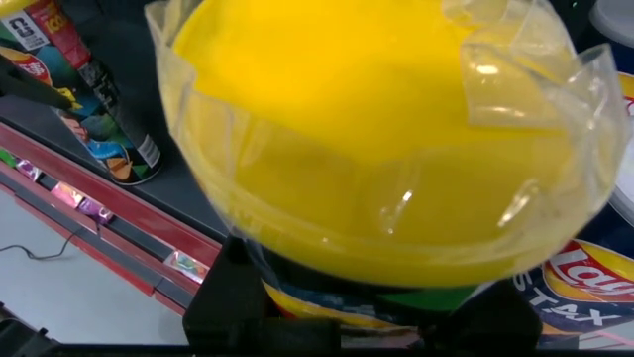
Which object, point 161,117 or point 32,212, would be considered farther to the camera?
point 32,212

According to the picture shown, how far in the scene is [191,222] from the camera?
350mm

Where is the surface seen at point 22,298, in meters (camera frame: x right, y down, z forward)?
(-1.061, 0.433, 1.173)

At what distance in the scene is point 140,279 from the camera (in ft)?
3.72

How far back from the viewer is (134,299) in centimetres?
113.8

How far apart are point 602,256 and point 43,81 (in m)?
0.38

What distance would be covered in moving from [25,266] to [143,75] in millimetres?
1208

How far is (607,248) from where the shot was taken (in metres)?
0.13

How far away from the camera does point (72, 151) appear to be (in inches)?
16.74

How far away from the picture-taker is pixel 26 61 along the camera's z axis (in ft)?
0.82

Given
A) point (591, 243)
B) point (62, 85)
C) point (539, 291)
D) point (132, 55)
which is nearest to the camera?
point (591, 243)

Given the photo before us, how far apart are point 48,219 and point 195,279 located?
3.132 feet

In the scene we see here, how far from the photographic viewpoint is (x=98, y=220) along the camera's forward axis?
2.718ft

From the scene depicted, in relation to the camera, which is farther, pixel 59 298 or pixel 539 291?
pixel 59 298

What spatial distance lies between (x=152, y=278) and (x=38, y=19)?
107.6 centimetres

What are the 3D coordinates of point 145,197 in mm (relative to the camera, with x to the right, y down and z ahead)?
(-198, 22, 376)

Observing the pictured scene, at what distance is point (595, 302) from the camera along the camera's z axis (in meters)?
0.15

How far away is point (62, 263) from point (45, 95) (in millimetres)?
1282

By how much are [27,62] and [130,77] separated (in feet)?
0.94

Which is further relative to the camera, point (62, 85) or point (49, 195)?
point (49, 195)

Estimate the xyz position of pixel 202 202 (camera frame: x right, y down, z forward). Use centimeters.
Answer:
(-12.7, 2.7, 36.3)

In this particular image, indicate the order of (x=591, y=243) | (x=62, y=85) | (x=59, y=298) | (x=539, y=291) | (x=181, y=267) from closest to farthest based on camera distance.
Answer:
(x=591, y=243) → (x=539, y=291) → (x=62, y=85) → (x=181, y=267) → (x=59, y=298)

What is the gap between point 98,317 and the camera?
1.11 metres
